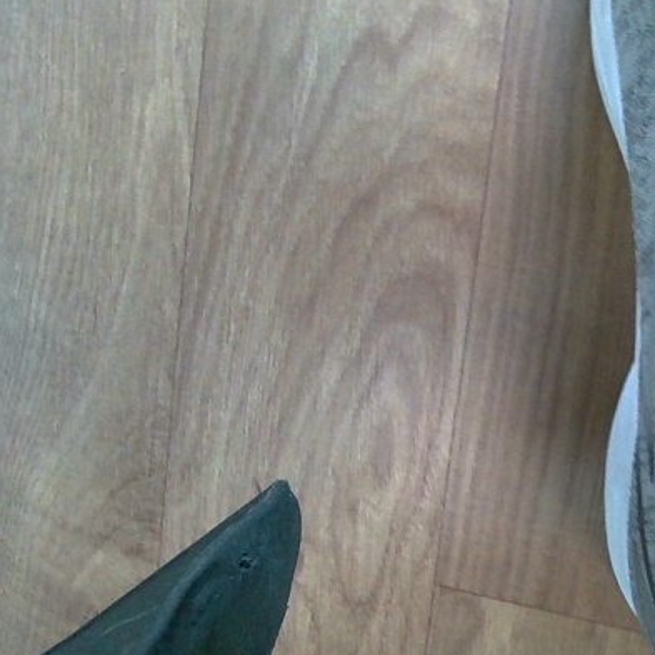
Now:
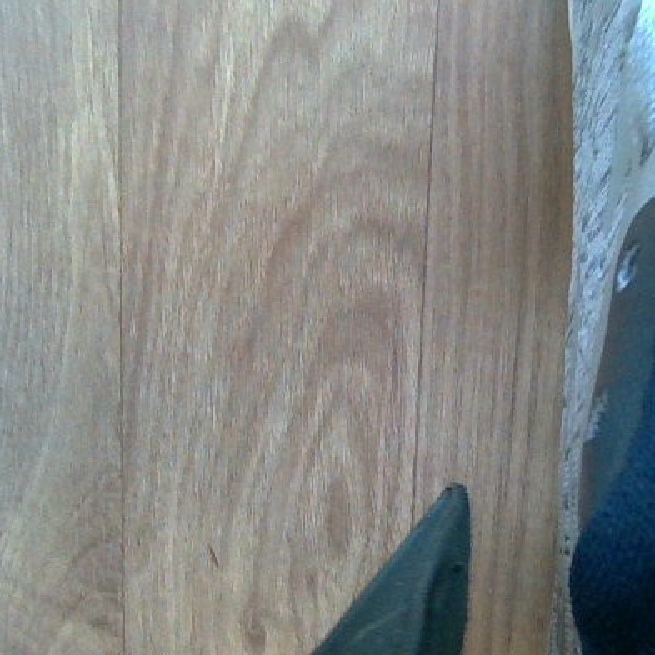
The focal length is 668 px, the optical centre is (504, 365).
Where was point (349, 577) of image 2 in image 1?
[388, 505]
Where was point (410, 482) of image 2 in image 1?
[451, 424]
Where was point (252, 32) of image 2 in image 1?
[337, 35]
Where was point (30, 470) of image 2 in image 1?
[72, 409]
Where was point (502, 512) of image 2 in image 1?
[529, 450]
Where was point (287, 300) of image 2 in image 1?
[350, 266]
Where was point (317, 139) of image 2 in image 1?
[390, 131]
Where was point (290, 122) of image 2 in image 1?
[367, 115]
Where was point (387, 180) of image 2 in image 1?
[451, 172]
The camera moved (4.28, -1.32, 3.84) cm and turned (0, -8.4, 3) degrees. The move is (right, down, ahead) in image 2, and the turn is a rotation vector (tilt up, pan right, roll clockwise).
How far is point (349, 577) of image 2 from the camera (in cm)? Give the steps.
Match in image 1: (388, 505)
Lens distortion: small
Corrected for the turn = (388, 505) rotated by (0, 8.4, -3) degrees = (494, 506)
Parallax in x = 494 - 349 = 145 px
Pixels from centre = 494 - 504 = -10 px
Depth = (focal length × move right - pixels from centre × move ahead) / parallax = (668 × 4.28 - (-10) × 3.84) / 145 = (2859.04 - (-38.4)) / 145 = 2897.44 / 145 = 20.0 cm
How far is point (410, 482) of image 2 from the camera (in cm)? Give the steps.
Match in image 1: (451, 424)
Lens distortion: small
Corrected for the turn = (451, 424) rotated by (0, 8.4, -3) degrees = (552, 424)
Parallax in x = 552 - 410 = 142 px
Pixels from centre = 552 - 504 = 48 px
Depth = (focal length × move right - pixels from centre × move ahead) / parallax = (668 × 4.28 - 48 × 3.84) / 142 = (2859.04 - 184.32) / 142 = 2674.72 / 142 = 18.8 cm
